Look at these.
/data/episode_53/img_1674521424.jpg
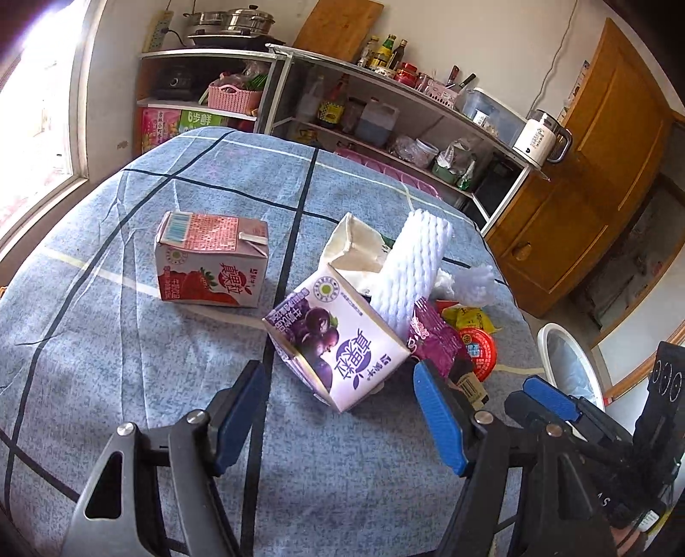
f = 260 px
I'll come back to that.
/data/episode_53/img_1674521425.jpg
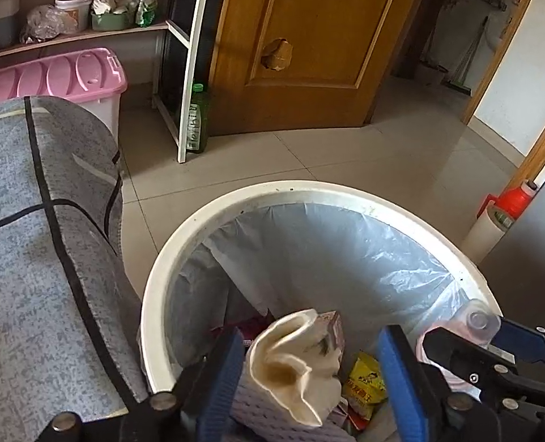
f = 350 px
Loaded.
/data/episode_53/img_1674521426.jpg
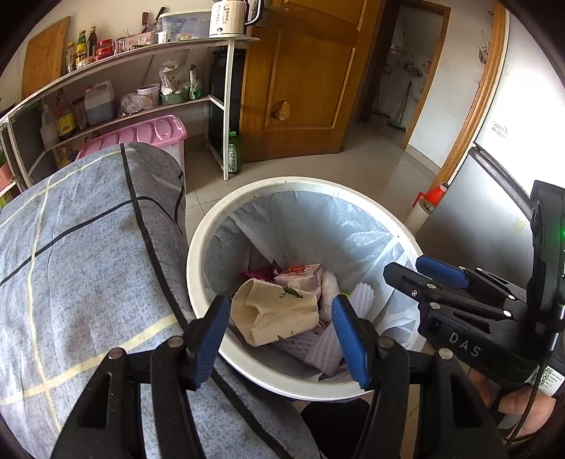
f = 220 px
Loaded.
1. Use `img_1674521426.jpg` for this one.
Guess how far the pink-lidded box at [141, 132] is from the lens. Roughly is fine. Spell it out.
Seventy-two centimetres
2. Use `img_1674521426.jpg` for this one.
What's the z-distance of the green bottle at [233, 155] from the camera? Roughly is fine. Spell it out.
One hundred two centimetres
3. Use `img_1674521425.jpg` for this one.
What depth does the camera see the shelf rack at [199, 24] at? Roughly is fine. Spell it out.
Seventy-nine centimetres
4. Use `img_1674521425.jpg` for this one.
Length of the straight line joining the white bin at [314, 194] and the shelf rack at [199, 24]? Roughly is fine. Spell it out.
Seventy-five centimetres
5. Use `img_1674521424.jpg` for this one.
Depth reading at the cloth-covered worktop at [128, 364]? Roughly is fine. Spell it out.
Twelve centimetres
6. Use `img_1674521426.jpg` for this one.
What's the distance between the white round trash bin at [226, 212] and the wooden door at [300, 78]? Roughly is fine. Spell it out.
One hundred eleven centimetres
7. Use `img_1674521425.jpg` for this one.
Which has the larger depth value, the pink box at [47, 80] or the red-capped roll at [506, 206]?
The red-capped roll
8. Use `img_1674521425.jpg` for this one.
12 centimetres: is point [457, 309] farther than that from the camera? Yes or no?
Yes
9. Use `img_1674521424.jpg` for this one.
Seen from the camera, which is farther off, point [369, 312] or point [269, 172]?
Point [269, 172]
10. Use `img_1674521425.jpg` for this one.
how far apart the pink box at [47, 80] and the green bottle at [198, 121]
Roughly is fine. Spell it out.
Forty-nine centimetres
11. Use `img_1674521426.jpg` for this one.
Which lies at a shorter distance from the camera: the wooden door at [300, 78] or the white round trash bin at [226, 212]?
The white round trash bin
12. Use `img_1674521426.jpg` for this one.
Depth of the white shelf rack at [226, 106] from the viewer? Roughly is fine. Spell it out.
Seventy-seven centimetres
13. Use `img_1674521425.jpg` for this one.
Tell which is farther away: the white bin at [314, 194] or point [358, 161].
Point [358, 161]
